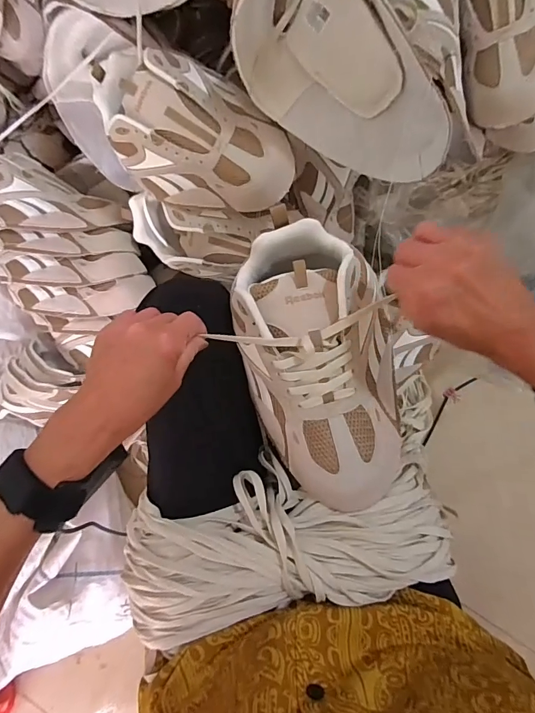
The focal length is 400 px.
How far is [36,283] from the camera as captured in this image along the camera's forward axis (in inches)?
22.83

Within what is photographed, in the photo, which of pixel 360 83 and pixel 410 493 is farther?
pixel 360 83

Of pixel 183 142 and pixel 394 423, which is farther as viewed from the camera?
pixel 183 142

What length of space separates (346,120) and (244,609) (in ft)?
1.682

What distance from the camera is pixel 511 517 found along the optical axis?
70.9 centimetres

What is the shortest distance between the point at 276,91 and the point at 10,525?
1.639ft

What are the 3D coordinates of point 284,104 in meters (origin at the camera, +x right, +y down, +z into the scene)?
(0.021, -0.295, 0.471)

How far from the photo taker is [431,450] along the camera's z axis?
0.734 metres

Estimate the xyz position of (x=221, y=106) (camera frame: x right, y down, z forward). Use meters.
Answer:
(-0.054, -0.295, 0.474)

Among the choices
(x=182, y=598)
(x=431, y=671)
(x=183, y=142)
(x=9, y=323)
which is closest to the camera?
(x=431, y=671)

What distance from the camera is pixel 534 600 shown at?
734 mm

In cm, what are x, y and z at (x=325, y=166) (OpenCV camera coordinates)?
(7.5, -24.2, 51.3)

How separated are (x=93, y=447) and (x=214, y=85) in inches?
17.49

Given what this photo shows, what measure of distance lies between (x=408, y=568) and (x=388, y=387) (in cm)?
16.0

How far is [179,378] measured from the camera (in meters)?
0.309

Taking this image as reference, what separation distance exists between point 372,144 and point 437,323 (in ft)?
0.906

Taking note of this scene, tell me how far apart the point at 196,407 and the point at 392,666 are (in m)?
0.260

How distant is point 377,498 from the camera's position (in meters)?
0.360

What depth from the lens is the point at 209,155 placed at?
47.8 centimetres

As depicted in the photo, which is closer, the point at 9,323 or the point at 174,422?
the point at 174,422

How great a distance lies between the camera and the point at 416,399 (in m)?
0.660

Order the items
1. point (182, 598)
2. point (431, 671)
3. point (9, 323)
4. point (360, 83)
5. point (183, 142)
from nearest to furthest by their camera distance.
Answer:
point (431, 671), point (182, 598), point (360, 83), point (183, 142), point (9, 323)

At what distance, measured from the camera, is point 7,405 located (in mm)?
611
